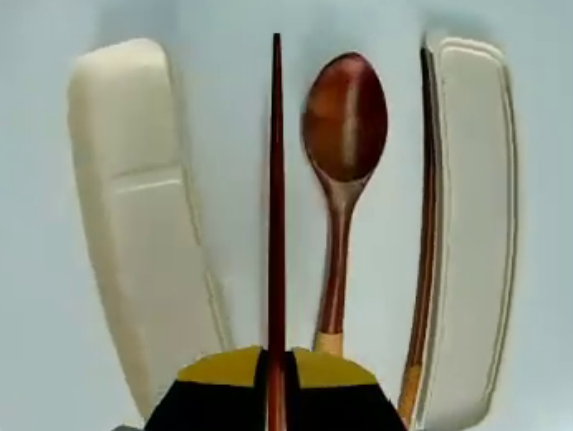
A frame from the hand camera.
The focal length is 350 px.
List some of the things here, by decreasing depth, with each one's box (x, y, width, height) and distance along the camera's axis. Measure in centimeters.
- beige plastic case: [68, 38, 162, 380]; 15.6 cm
- brown wooden spoon: [301, 53, 87, 302]; 14.8 cm

